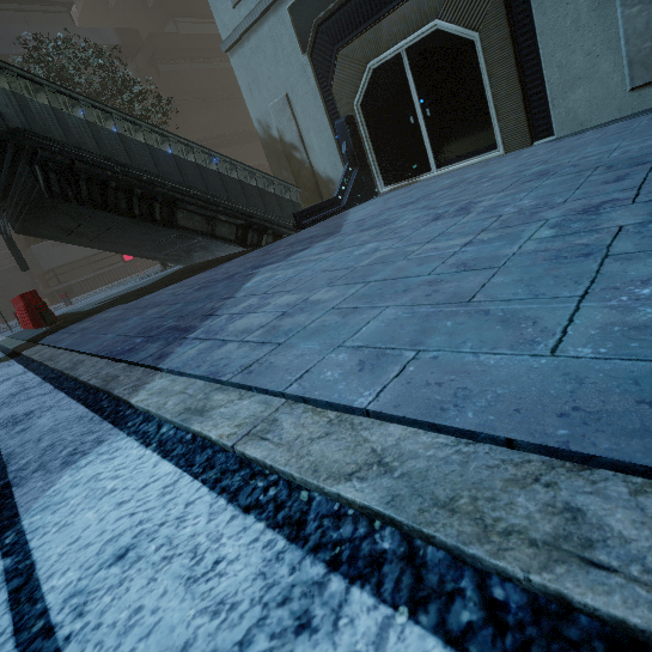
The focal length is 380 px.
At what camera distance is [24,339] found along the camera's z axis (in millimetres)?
7691

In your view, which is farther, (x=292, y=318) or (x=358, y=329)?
(x=292, y=318)

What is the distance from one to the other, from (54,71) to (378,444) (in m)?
15.2

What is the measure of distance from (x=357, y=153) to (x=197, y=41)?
2703cm

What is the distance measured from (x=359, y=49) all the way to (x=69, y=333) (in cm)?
952

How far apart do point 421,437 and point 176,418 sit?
3.63ft

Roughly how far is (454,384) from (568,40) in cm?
918

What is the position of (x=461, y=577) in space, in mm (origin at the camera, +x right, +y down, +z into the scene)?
(243, 452, 733)

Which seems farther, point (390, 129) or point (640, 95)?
point (390, 129)

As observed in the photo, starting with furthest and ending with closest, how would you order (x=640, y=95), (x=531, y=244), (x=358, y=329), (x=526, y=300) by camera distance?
(x=640, y=95) → (x=531, y=244) → (x=358, y=329) → (x=526, y=300)

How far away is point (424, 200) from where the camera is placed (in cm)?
581

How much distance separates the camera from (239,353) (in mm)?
2090

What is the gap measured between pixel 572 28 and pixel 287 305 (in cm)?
844

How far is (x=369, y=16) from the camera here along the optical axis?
9.08m

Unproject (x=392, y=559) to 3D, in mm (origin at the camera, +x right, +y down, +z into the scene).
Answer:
(133, 469, 810)

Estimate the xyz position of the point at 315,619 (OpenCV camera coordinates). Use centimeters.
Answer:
(-2, 55, 75)

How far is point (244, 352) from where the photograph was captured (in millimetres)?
2081

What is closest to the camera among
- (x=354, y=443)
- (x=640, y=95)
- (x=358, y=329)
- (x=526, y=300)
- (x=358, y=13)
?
(x=354, y=443)

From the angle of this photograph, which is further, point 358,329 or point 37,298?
point 37,298

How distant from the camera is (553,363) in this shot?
1.09 m

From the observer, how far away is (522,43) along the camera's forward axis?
758cm

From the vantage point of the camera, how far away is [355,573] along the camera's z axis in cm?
81

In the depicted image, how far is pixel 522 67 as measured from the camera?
777 centimetres
